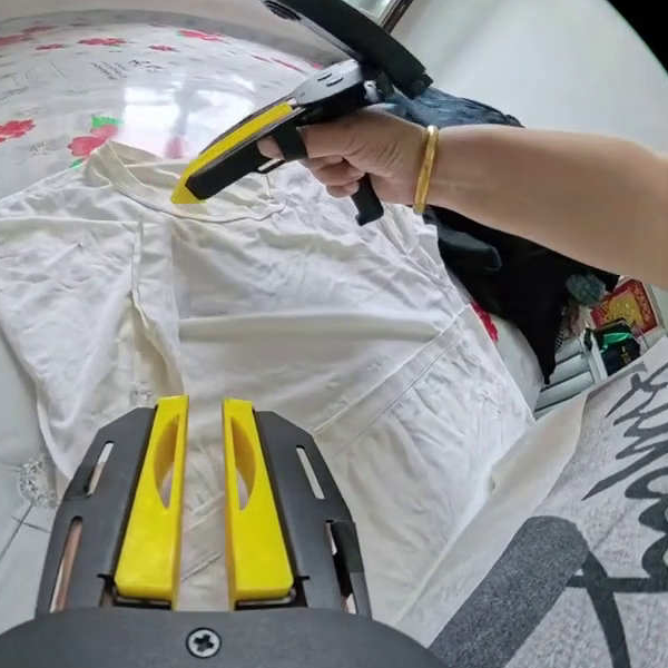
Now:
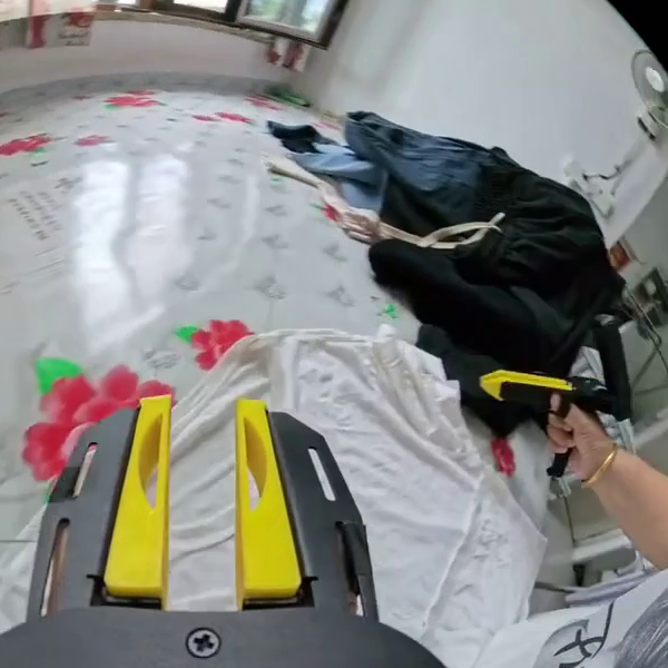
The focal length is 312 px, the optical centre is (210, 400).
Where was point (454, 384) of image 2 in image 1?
[428, 227]
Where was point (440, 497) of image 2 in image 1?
[407, 285]
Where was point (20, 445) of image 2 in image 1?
[64, 144]
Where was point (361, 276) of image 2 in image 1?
hidden
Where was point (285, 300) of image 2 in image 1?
hidden
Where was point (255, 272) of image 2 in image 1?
hidden
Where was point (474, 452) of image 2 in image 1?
[448, 289]
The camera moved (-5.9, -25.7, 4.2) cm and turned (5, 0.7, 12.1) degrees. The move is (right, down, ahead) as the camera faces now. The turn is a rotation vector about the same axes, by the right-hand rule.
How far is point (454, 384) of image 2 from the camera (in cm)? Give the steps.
Same point in image 1: (428, 227)
Lens distortion: too large to triangulate
Estimated depth: about 32.7 cm
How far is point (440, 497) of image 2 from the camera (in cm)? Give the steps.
Same point in image 1: (407, 285)
Lens distortion: too large to triangulate
Estimated depth: about 27.9 cm
